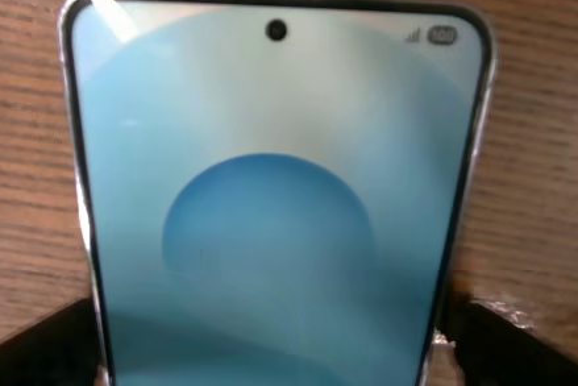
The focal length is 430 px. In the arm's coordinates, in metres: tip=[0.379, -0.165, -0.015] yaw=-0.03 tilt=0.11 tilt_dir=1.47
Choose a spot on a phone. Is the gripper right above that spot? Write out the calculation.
Phone: at (277, 112)
Going straight down, the gripper lands at: (280, 322)
Error right in the image ≈ 0.000 m
Error up in the image ≈ 0.049 m
Image right, in the arm's axes = (cos(yaw), sin(yaw)) = (cos(-0.03), sin(-0.03)) = (1.000, -0.030)
Image up, in the arm's axes = (-sin(yaw), cos(yaw)) = (0.030, 1.000)
Move = error right × image right + error up × image up = 0.000 × (1.000, -0.030) + 0.049 × (0.030, 1.000) = (0.001, 0.049) m
New position = tip + move = (0.379, -0.165) + (0.001, 0.049) = (0.380, -0.116) m
Length of the move = √(0.001² + 0.049²) = 0.049 m
Lined up (within 0.02 m)? 0.049 ≥ 0.02, so no
